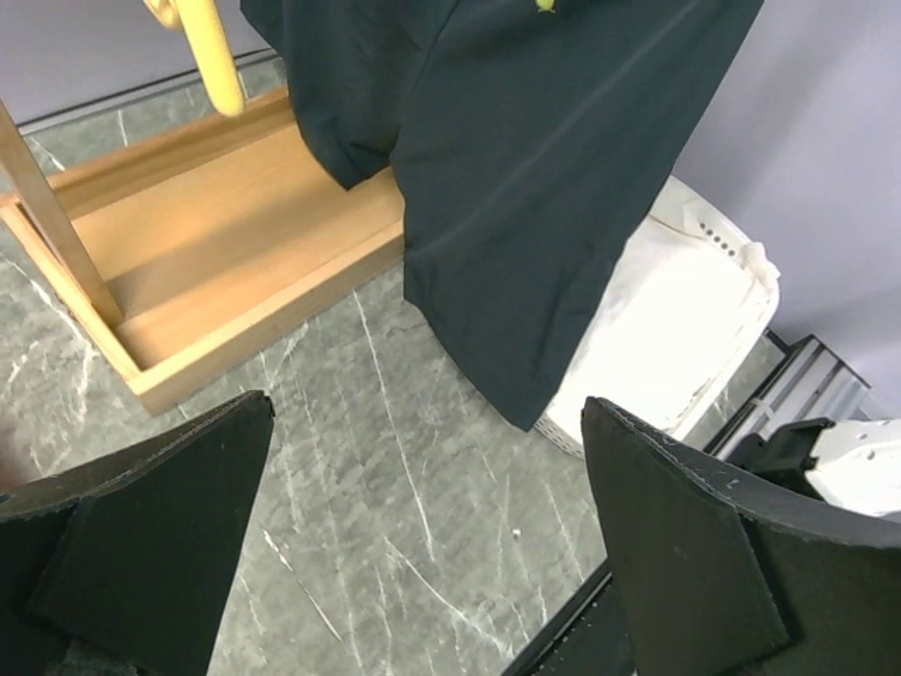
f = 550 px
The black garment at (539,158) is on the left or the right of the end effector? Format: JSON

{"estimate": "right"}

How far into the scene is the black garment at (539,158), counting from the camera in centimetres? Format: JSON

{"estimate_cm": 36.8}

